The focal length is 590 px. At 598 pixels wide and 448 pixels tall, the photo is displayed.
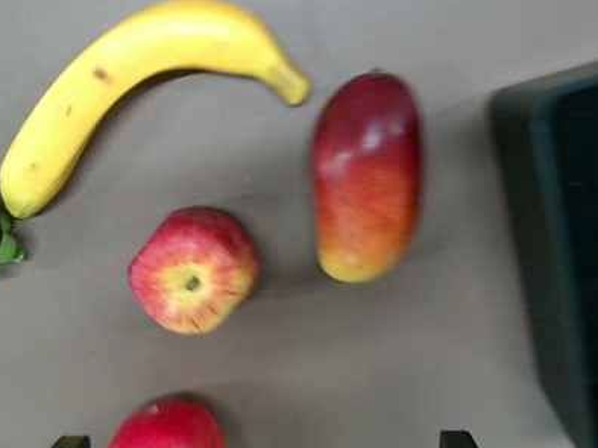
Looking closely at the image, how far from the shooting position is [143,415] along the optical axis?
0.378m

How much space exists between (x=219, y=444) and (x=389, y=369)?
125 mm

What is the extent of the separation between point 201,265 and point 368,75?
0.137m

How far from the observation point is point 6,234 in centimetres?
35.5

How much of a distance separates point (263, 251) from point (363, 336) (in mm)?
91

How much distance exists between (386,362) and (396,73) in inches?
7.60

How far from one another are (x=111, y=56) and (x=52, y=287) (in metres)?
0.162

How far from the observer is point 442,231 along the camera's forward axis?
0.380 meters

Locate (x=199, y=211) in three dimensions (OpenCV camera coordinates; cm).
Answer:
(-5.8, -0.7, 34.4)

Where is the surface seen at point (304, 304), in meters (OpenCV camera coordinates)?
(0.004, 0.053, 0.391)

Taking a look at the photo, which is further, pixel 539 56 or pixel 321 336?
pixel 321 336

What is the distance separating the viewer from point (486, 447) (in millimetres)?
428

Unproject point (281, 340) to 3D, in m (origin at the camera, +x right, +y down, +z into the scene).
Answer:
(-0.012, 0.079, 0.398)

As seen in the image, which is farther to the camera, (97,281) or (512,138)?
(97,281)

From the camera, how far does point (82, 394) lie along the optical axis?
15.97 inches

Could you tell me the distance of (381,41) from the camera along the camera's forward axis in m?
0.345

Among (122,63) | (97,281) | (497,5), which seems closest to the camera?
(122,63)

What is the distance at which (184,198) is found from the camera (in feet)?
1.210

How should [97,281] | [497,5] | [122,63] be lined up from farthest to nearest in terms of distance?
[97,281], [497,5], [122,63]

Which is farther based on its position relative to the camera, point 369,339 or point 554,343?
point 369,339

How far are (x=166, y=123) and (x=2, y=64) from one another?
0.327 ft

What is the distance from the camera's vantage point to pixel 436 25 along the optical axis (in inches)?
13.52

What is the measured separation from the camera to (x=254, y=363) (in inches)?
15.85
